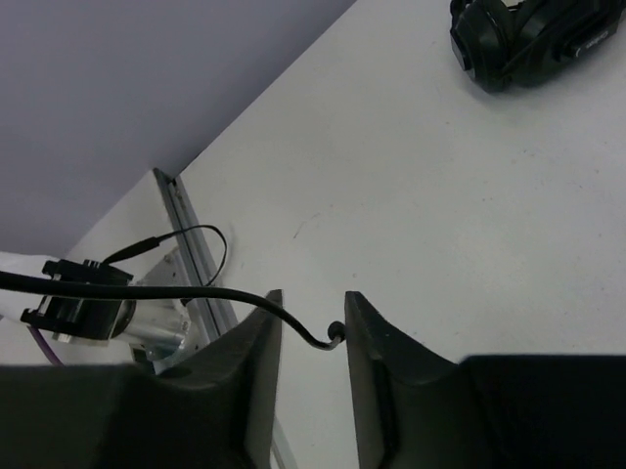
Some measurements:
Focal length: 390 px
Compute the lateral displacement of the all-black headphones seen at 520,43 from the center of the fingertips. [centimetres]
Answer: Measured sideways from the fingers, the position of the all-black headphones seen at 520,43 is 18.1 cm right.
